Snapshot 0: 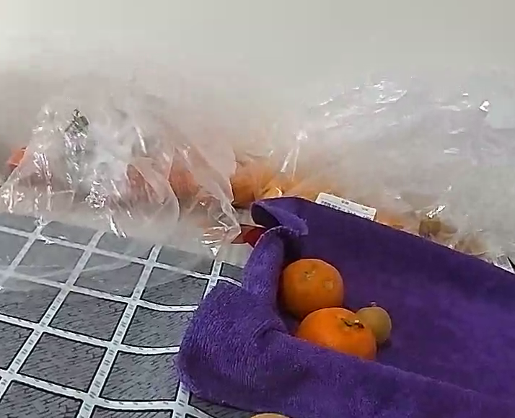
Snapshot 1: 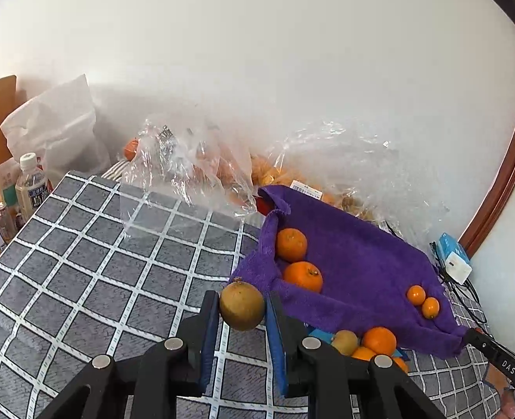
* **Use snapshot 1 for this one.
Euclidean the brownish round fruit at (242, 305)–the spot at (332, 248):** 26.9 cm
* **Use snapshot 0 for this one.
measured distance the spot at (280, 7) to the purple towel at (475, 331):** 37.6 cm
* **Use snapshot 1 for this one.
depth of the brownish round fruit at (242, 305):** 9.9 cm
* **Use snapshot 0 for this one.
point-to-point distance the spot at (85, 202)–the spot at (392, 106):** 29.7 cm
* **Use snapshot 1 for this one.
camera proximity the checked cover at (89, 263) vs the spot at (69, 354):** The spot at (69, 354)
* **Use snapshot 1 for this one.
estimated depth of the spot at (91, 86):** 40.0 cm
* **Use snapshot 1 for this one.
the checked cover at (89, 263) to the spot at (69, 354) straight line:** 9.5 cm
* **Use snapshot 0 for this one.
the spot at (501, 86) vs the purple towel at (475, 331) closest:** The purple towel at (475, 331)
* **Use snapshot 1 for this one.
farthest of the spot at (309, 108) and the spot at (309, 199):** The spot at (309, 108)
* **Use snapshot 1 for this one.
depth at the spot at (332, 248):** 34.0 cm
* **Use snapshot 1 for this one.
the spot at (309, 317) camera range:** 21.1 cm
